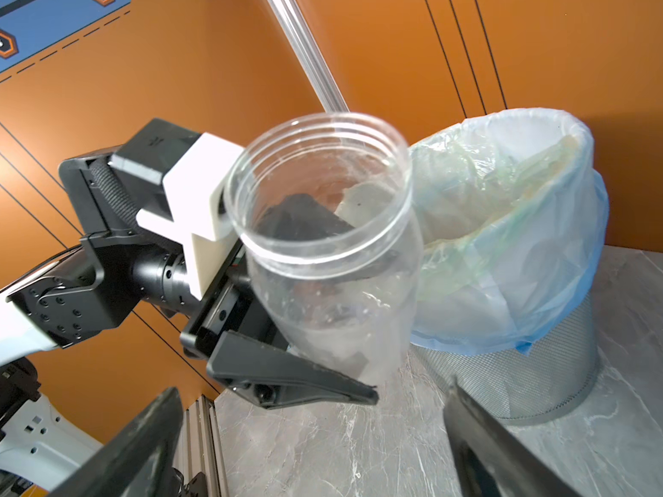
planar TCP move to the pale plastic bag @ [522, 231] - right 5.8 inches and up 0.1 inches
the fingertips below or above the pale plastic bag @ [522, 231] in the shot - below
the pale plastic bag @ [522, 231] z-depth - 8.0 inches
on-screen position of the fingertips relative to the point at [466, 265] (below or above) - below
